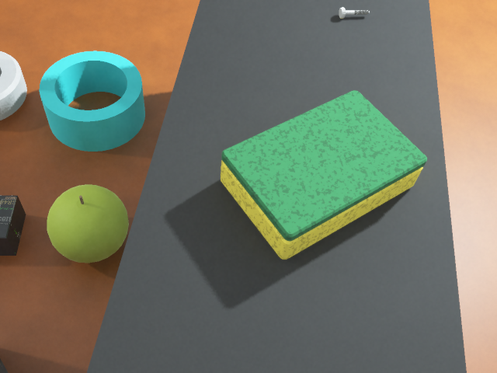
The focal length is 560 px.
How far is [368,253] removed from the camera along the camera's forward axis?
28.5 centimetres

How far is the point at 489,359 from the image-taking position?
1.640 feet

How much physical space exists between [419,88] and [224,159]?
0.15 metres

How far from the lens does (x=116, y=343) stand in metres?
0.25

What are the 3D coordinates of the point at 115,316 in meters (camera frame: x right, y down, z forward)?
(-0.061, 0.060, 0.255)

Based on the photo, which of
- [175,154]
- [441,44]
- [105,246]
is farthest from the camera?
[441,44]

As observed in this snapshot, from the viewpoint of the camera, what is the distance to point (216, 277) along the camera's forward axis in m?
0.27

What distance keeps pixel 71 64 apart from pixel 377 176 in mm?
438

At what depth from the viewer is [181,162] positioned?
310mm

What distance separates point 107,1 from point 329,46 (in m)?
0.48

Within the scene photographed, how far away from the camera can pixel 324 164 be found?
28.5 centimetres

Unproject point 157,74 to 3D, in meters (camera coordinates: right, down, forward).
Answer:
(-0.112, -0.138, 0.681)

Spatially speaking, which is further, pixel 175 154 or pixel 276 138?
pixel 175 154

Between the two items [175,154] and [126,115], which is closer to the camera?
[175,154]

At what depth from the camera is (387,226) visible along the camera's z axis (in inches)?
11.65

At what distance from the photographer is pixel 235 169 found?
279 millimetres

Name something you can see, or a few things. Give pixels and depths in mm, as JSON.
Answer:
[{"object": "sponge", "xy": [319, 172], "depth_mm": 282}]

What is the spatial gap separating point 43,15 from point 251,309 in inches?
23.96
